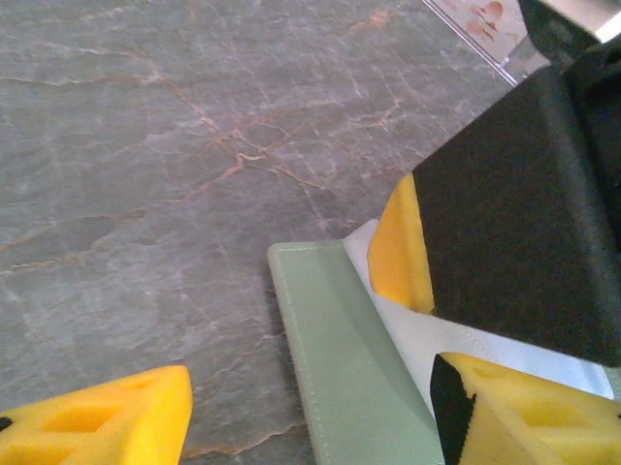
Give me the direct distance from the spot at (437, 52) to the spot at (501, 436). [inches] 10.3 in.
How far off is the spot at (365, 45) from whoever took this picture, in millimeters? 248 mm.
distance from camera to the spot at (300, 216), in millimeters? 190 mm.
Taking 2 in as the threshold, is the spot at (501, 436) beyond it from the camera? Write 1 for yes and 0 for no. 1
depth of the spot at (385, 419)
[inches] 6.3 in.
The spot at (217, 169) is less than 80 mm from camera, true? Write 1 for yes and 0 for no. 0
